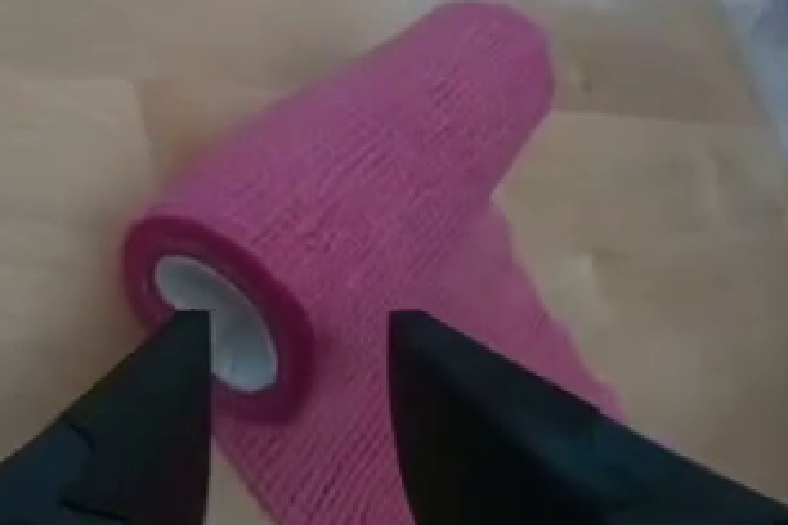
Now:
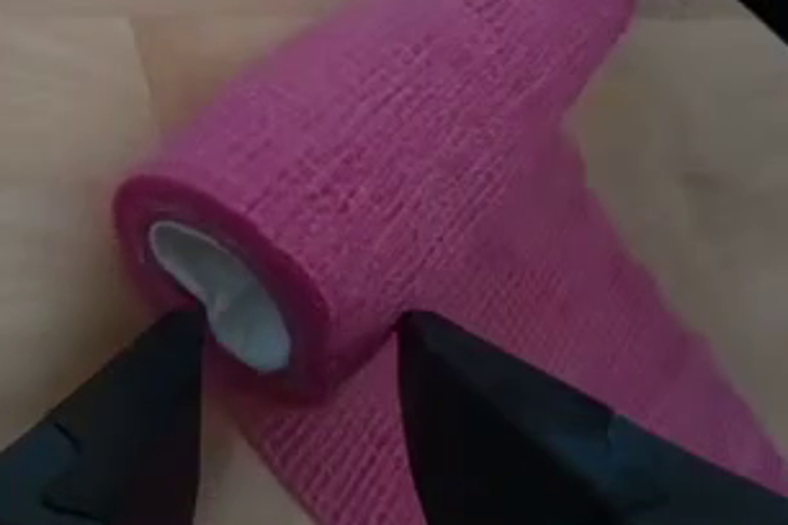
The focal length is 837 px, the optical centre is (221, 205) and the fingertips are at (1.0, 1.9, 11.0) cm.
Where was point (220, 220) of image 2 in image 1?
[225, 253]
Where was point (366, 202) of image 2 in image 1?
[344, 245]
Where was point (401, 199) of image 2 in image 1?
[370, 245]
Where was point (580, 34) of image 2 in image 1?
[510, 118]
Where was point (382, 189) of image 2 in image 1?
[355, 235]
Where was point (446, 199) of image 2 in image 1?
[405, 248]
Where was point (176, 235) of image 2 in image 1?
[182, 268]
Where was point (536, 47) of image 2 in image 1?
[476, 127]
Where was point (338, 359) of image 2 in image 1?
[317, 379]
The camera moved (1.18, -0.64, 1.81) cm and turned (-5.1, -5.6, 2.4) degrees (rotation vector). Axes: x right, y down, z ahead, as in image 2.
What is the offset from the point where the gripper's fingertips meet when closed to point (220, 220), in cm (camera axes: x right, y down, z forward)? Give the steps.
In image 1: (225, 253)
Lens distortion: small
With the camera's turn undone = (225, 253) rotated by (5.1, 5.6, -2.4) degrees = (308, 177)
Disparity in x = 308 - 220 = 88 px
Pixels from centre = 308 - 221 = 87 px
Depth = (focal length * move right - pixels from centre * move ahead) / disparity = (837 * 1.18 - 87 * 1.81) / 88 = (987.66 - 157.47) / 88 = 830.19 / 88 = 9.4 cm
Right of the camera = (x - centre x) * depth / focal length = (220 - 221) * 9.4 / 837 = 0.0 cm
Down from the camera = (y - centre y) * depth / focal length = (220 - 205) * 9.4 / 837 = 0.2 cm
Offset = (right, down, depth) - fingertips = (0.0, 0.2, 9.4) - (1.0, 1.9, 11.0) = (-1.0, -1.7, -1.6) cm
If I closed now, would that point be between the fingertips? no
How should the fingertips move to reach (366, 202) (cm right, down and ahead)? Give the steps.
In image 1: (344, 245)
Lens distortion: small
With the camera's turn undone = (344, 245) rotated by (5.1, 5.6, -2.4) degrees = (429, 163)
Disparity in x = 429 - 366 = 63 px
Pixels from centre = 429 - 221 = 208 px
Depth = (focal length * move right - pixels from centre * move ahead) / disparity = (837 * 1.18 - 208 * 1.81) / 63 = (987.66 - 376.48) / 63 = 611.18 / 63 = 9.7 cm
Right of the camera = (x - centre x) * depth / focal length = (366 - 221) * 9.7 / 837 = 1.7 cm
Down from the camera = (y - centre y) * depth / focal length = (202 - 205) * 9.7 / 837 = 0.0 cm
Offset = (right, down, depth) - fingertips = (1.7, 0.0, 9.7) - (1.0, 1.9, 11.0) = (0.7, -1.9, -1.3) cm
If I closed now, would that point be between the fingertips? no
